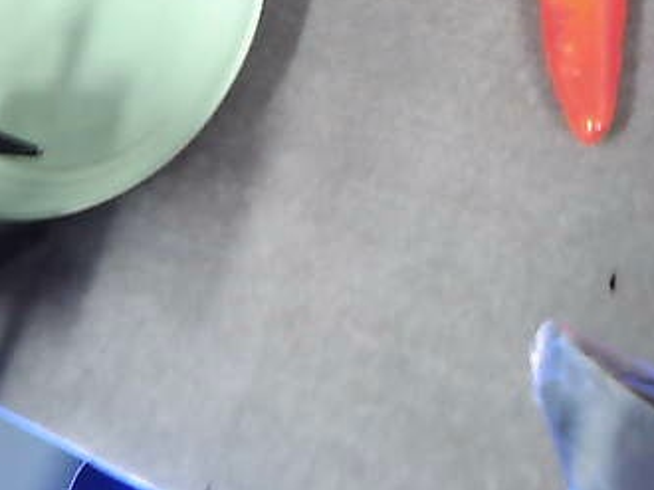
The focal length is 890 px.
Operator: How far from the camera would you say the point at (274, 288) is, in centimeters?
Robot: 34.5 cm.
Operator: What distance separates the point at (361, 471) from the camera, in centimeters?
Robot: 32.3 cm.
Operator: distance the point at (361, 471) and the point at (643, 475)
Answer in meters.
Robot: 0.219 m.
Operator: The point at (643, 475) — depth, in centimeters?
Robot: 11.2 cm.
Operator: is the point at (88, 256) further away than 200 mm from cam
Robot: Yes.
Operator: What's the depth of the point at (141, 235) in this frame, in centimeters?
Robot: 36.4 cm.
